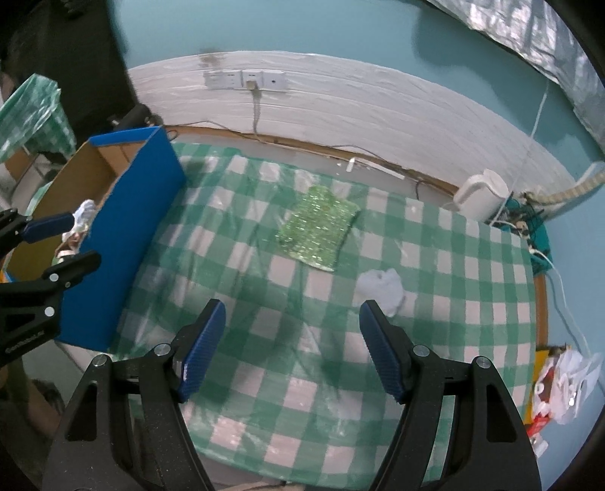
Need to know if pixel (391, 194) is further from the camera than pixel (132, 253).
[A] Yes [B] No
[A]
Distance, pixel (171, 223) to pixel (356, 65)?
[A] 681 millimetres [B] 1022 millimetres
[A]
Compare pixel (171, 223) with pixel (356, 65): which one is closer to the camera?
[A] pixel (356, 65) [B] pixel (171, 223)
[B]
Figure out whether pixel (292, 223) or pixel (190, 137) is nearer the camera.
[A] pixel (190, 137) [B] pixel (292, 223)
[B]
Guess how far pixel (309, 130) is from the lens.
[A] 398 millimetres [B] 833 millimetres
[B]
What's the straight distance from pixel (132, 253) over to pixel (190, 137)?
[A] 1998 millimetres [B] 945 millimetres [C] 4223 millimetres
[B]
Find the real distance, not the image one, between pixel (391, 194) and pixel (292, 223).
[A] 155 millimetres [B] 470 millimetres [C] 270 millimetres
[A]
